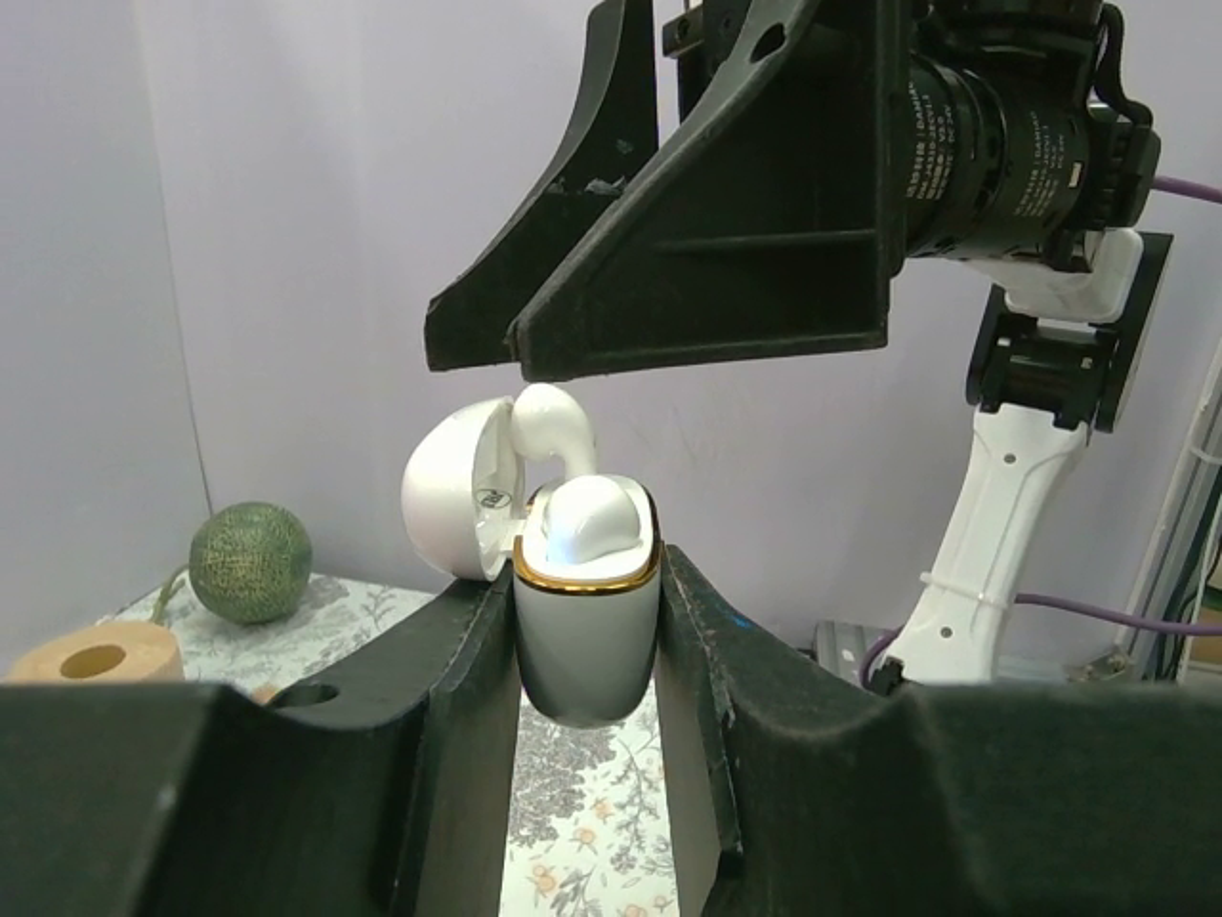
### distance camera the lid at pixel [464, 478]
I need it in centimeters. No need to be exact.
It's roughly 11 cm from the lens.

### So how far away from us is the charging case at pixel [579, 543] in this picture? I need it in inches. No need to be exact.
It's 4 in away.

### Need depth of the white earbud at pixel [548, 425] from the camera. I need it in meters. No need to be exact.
Maybe 0.13 m.

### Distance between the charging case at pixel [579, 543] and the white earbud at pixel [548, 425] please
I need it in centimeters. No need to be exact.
Close to 3 cm.

